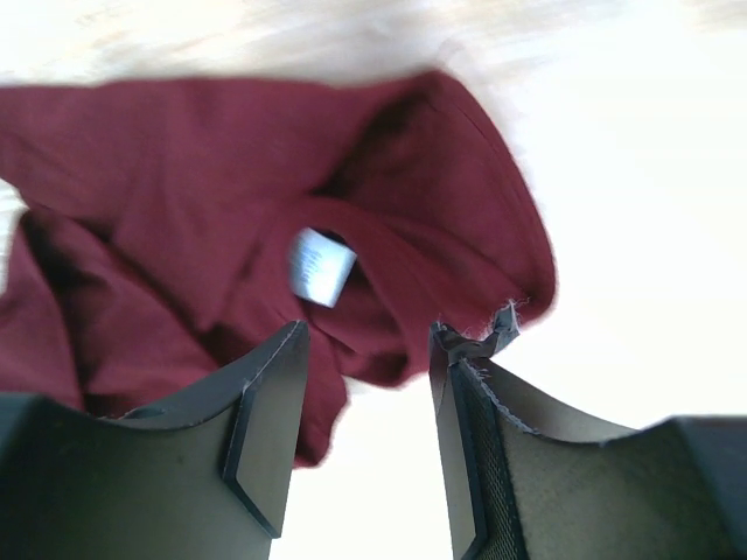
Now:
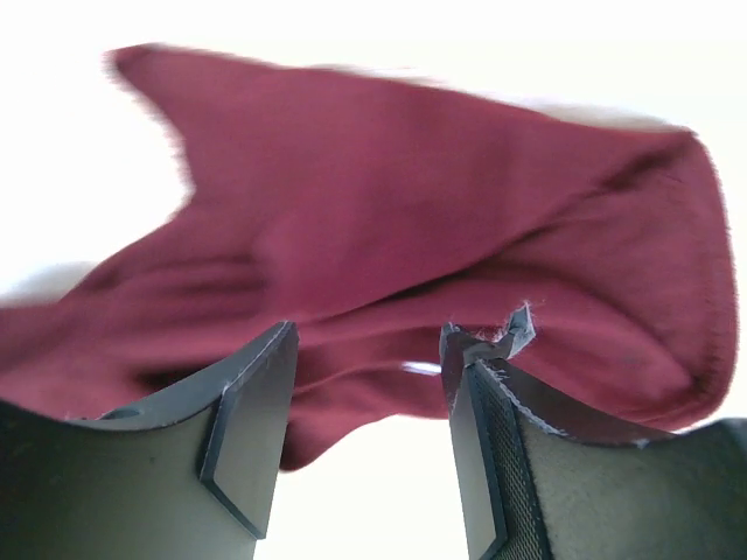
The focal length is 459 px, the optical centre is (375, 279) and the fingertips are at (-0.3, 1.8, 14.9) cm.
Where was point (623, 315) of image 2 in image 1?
[459, 244]
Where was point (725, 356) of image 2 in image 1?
[546, 267]
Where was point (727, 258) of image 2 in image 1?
[516, 175]
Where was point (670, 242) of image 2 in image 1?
[464, 170]
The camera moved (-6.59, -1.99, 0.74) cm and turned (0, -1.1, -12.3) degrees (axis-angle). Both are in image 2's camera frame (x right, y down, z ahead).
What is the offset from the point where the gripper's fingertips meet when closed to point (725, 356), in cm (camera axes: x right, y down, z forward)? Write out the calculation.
Same point in image 1: (546, 267)
Lens distortion: small
With the camera's turn undone = (546, 267) rotated by (0, 1.1, 12.3) degrees = (555, 305)
Disparity in x = 555 − 725 = -170 px
Pixels from centre = 555 − 375 = 180 px
Depth = (focal length × move right − pixels from centre × move ahead) ÷ disparity = (459 × (-6.59) − 180 × 0.74) ÷ (-170) = (-3024.81 − 133.2) ÷ (-170) = -3158.01 ÷ (-170) = 18.6 cm
Right of the camera ≈ 14.4 cm
Down from the camera ≈ 3.2 cm
Offset = (right, down, depth) − fingertips = (14.4, 3.2, 18.6) − (-0.3, 1.8, 14.9) = (14.7, 1.4, 3.7) cm
Is that point where the fingertips would close? no
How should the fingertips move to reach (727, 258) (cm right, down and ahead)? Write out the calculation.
Same point in image 1: (516, 175)
Lens distortion: small
With the camera's turn undone = (516, 175) rotated by (0, 1.1, 12.3) degrees = (545, 208)
Disparity in x = 545 − 727 = -182 px
Pixels from centre = 545 − 375 = 170 px
Depth = (focal length × move right − pixels from centre × move ahead) ÷ disparity = (459 × (-6.59) − 170 × 0.74) ÷ (-182) = (-3024.81 − 125.8) ÷ (-182) = -3150.61 ÷ (-182) = 17.3 cm
Right of the camera ≈ 13.5 cm
Down from the camera ≈ -0.8 cm
Offset = (right, down, depth) − fingertips = (13.5, -0.8, 17.3) − (-0.3, 1.8, 14.9) = (13.8, -2.6, 2.4) cm
Is that point where the fingertips would close? no
